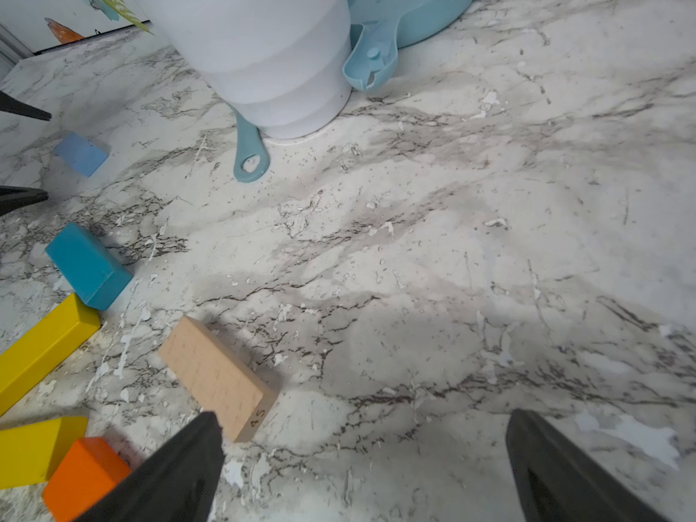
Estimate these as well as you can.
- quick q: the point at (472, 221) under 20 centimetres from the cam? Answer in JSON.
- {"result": true}
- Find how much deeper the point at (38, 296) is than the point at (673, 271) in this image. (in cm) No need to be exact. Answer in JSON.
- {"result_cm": 13}
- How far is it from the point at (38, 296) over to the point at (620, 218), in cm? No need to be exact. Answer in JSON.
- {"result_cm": 41}
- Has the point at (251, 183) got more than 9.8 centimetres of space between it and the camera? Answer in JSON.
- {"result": true}
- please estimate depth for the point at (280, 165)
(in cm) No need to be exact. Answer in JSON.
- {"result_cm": 24}
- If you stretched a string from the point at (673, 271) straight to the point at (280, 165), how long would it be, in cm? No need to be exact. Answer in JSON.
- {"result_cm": 24}
